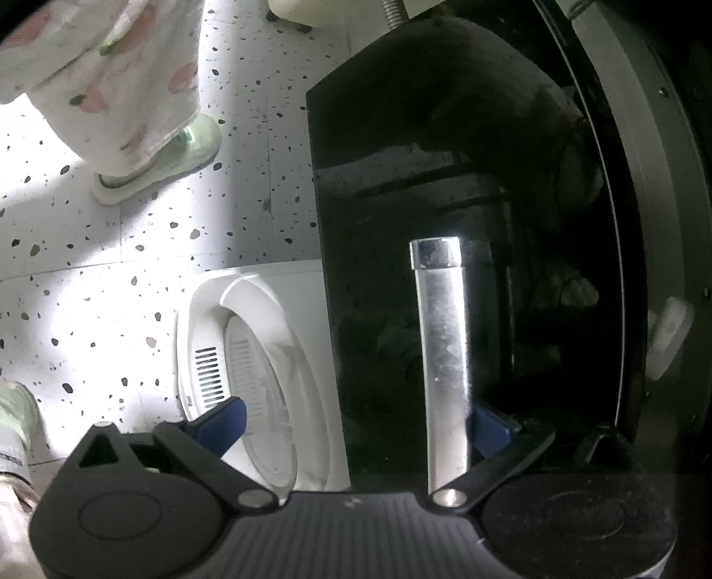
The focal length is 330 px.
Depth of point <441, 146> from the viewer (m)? About 0.132 m.
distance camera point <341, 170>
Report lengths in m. About 0.178 m.
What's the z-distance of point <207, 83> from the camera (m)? About 0.503 m.
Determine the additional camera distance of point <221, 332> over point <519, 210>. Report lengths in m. About 0.288 m.
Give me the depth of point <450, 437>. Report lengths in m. About 0.110 m.
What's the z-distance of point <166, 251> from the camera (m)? About 0.489 m.
